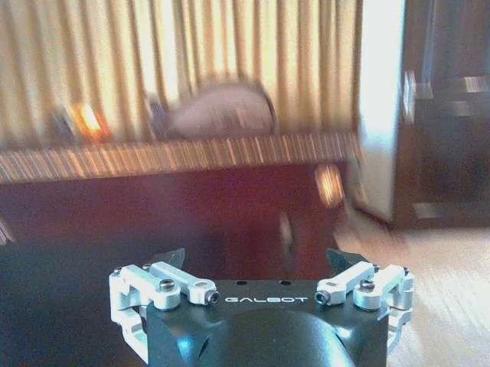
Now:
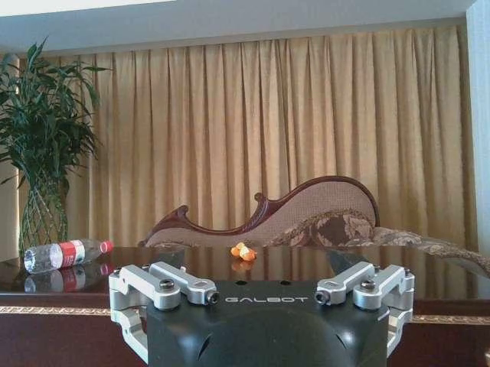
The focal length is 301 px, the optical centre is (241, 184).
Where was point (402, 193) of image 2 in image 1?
[299, 98]
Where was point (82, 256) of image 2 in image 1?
out of view
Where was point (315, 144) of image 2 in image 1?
[215, 42]
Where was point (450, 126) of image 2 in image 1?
[346, 31]
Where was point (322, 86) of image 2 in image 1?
out of view
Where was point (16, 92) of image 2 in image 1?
out of view
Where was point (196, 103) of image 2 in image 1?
out of view
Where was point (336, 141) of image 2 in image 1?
[238, 39]
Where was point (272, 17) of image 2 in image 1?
out of view
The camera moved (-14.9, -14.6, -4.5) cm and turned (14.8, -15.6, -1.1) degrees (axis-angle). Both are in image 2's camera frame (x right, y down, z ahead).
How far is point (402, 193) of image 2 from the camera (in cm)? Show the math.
Match in image 1: (299, 98)
Lens distortion: small
With the camera's turn undone = (299, 98) rotated by (-14.8, 15.6, 1.1) degrees = (388, 176)
Parallax in y = 176 - 193 = -17 px
Pixels from centre = 176 - 184 = -8 px
Depth = (focal length * move down - pixels from centre * move ahead) / parallax = (301 * (-14.6) - (-8) * (-4.5)) / (-17) = (-4394.6 - 36) / (-17) = -4430.6 / (-17) = 260.6 cm
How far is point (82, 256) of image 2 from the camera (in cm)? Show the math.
Match in image 1: out of view, so can't triangulate
Depth ≈ 77.0 cm
